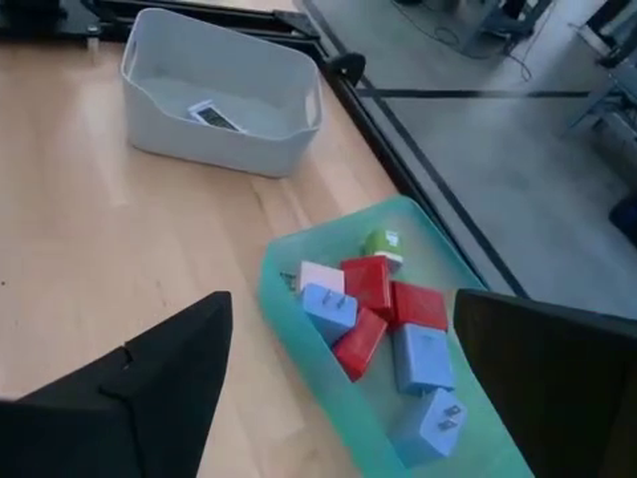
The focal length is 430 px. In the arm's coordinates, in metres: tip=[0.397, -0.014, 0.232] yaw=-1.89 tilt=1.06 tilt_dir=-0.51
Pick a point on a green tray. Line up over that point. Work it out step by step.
Green tray: at (397, 214)
Going straight down, the gripper lands at: (203, 476)
Error right in the image ≈ 0.154 m
Error up in the image ≈ 0.242 m
Image right, in the arm's axes = (cos(yaw), sin(yaw)) = (cos(-1.89), sin(-1.89)) = (-0.314, -0.949)
Image up, in the arm's axes = (-sin(yaw), cos(yaw)) = (0.949, -0.314)
Move = error right · image right + error up · image up = 0.154 · (-0.314, -0.949) + 0.242 · (0.949, -0.314) = (0.181, -0.222) m
New position = tip + move = (0.397, -0.014) + (0.181, -0.222) = (0.578, -0.236) m
Length of the move = √(0.181² + (-0.222)²) = 0.286 m
Lined up to begin with (within 0.02 m)? 0.286 ≥ 0.02, so no
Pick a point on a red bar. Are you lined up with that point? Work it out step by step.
Red bar: at (356, 347)
Going straight down, the gripper lands at: (203, 476)
Error right in the image ≈ 0.099 m
Error up in the image ≈ 0.090 m
Image right, in the arm's axes = (cos(yaw), sin(yaw)) = (cos(-1.89), sin(-1.89)) = (-0.314, -0.949)
Image up, in the arm's axes = (-sin(yaw), cos(yaw)) = (0.949, -0.314)
Move = error right · image right + error up · image up = 0.099 · (-0.314, -0.949) + 0.090 · (0.949, -0.314) = (0.054, -0.122) m
New position = tip + move = (0.397, -0.014) + (0.054, -0.122) = (0.451, -0.136) m
Length of the move = √(0.054² + (-0.122)²) = 0.133 m
Lined up (within 0.02 m)? 0.133 ≥ 0.02, so no
